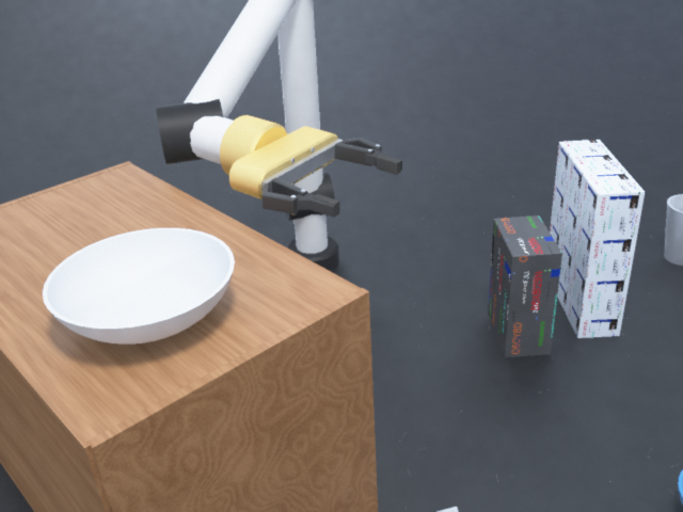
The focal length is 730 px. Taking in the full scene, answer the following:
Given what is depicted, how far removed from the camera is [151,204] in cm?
74.1

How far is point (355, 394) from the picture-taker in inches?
24.31

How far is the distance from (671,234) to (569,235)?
0.735 ft

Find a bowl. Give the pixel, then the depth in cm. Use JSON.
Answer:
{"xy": [140, 285], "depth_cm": 59.8}

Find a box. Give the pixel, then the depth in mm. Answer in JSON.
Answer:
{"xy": [523, 285], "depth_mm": 899}

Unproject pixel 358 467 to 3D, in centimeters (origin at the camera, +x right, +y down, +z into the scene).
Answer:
(1.5, 19.3, 66.0)

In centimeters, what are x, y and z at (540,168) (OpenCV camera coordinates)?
(40.1, -17.7, 146.2)

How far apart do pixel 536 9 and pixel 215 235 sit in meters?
2.312

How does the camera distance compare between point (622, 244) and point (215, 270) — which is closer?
point (215, 270)

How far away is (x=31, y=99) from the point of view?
203.3 cm

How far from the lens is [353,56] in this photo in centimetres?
224.1

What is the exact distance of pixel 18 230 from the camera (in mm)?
705

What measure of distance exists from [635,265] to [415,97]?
89.3cm

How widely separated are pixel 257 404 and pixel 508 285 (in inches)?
18.29

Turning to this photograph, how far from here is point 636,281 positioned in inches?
43.11

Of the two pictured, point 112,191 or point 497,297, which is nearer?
point 112,191

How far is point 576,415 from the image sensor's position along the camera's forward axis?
2.817ft

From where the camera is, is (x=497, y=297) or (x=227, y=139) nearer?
(x=227, y=139)

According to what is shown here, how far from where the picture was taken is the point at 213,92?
821 mm
